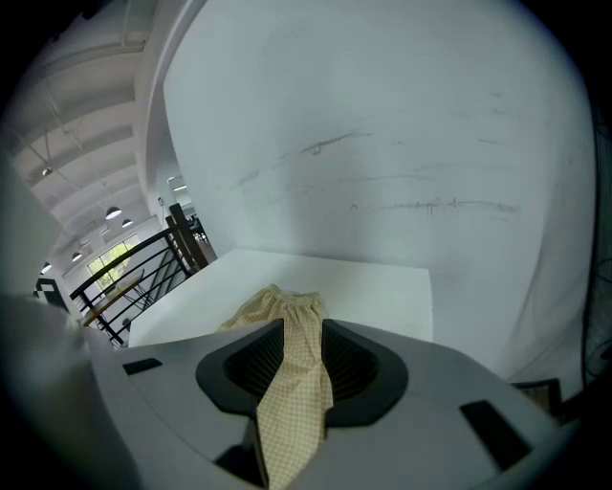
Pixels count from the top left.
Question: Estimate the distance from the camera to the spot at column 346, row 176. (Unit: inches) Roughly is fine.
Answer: 11 inches

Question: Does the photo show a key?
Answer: no

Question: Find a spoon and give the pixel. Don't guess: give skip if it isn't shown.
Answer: skip

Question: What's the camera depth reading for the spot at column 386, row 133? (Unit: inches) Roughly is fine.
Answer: 8 inches

